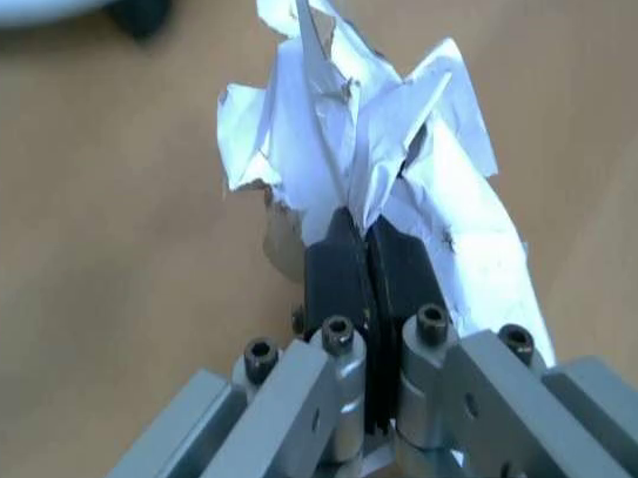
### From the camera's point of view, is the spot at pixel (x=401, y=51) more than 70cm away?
no

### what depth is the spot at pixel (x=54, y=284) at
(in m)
0.28m

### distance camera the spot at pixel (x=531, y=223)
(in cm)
29cm

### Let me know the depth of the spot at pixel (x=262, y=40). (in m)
0.37m

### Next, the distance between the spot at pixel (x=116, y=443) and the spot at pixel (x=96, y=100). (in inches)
9in

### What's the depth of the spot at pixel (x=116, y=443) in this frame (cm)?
24cm

